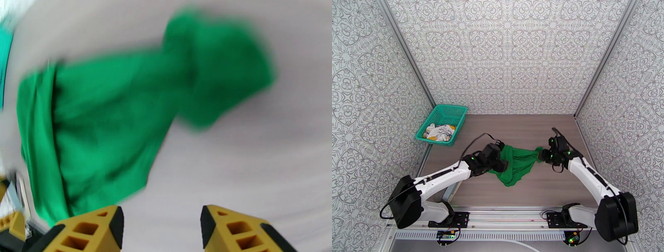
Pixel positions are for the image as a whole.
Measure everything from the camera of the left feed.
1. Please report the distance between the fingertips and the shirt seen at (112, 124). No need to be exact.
12 cm.
